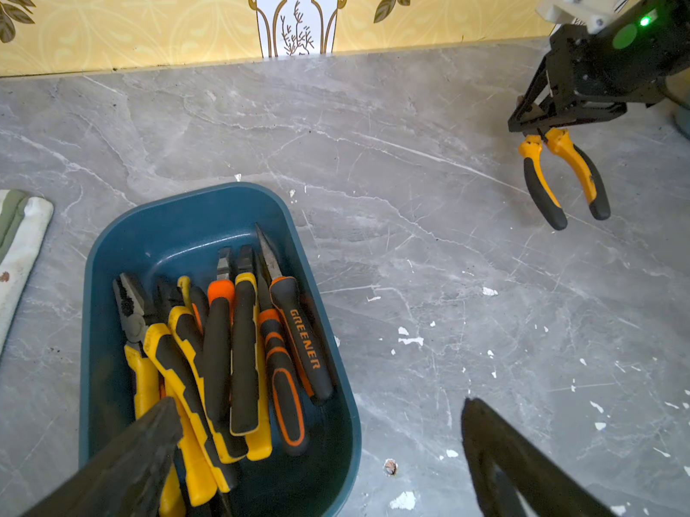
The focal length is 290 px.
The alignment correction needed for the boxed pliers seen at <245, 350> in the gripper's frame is 4.7 cm to the left and 5.4 cm down.
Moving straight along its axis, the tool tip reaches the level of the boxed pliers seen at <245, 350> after 8.0 cm.
